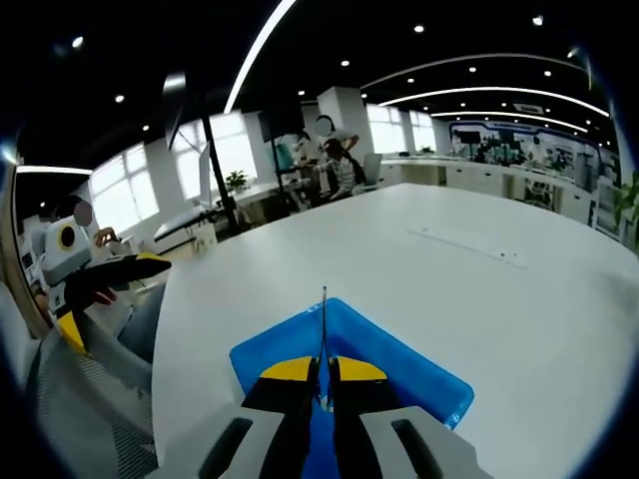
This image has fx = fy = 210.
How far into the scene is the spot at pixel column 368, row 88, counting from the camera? 351 centimetres
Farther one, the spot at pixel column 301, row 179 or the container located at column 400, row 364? The spot at pixel column 301, row 179
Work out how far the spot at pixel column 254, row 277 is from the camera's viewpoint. 40 centimetres
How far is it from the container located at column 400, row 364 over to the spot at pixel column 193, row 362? 25 centimetres
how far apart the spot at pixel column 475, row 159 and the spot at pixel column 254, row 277 582 centimetres
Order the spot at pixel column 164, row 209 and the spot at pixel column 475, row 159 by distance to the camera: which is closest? The spot at pixel column 164, row 209
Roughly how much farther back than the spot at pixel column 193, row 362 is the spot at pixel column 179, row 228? 39 centimetres
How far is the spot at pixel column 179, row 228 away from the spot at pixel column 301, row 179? 180 centimetres
